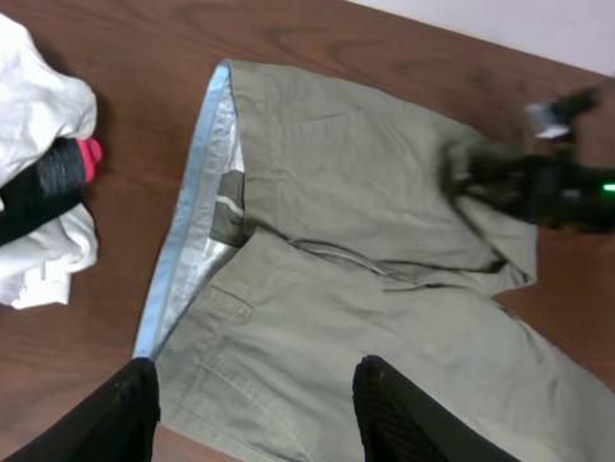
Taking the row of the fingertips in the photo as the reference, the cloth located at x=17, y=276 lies above it.
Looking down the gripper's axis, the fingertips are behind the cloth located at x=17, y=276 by 216 mm.
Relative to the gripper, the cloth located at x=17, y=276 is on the left.
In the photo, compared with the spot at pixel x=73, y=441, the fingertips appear higher.
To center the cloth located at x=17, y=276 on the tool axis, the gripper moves 197 mm left and 110 mm down.
